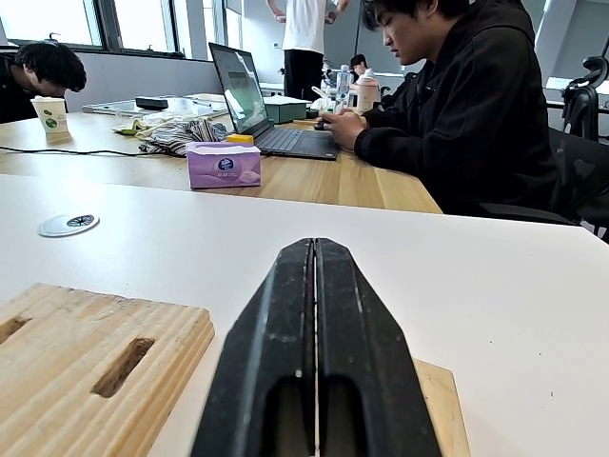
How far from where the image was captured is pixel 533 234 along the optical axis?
15.64 inches

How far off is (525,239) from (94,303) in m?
0.474

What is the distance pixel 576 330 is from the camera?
24.1 cm

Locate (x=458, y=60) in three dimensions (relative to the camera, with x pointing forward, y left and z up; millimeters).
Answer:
(627, -317, 379)

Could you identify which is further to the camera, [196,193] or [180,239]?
[196,193]

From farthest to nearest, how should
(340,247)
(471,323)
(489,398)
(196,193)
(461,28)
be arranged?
(461,28) > (196,193) > (471,323) > (489,398) > (340,247)

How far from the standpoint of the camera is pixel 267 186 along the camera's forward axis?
1.824ft

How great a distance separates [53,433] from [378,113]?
97.4 cm

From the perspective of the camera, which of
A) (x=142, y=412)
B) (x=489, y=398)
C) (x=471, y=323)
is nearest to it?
(x=142, y=412)

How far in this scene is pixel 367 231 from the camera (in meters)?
0.379

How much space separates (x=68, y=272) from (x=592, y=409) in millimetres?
426

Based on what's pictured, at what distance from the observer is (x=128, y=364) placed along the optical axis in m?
0.167

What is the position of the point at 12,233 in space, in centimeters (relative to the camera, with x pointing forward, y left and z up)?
(32.3, 33.8, 0.2)

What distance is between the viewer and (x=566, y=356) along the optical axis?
21.8 centimetres

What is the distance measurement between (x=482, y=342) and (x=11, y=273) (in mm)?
415

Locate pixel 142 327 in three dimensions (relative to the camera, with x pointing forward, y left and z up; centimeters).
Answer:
(18.6, 10.9, -5.9)

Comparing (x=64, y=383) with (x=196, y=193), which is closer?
(x=64, y=383)

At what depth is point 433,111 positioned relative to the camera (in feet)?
2.285

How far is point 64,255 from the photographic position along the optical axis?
295mm

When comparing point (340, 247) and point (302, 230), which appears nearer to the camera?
point (340, 247)

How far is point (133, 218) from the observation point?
37.2 centimetres

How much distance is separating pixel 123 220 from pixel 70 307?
0.195 meters

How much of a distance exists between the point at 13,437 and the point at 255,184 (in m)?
0.456
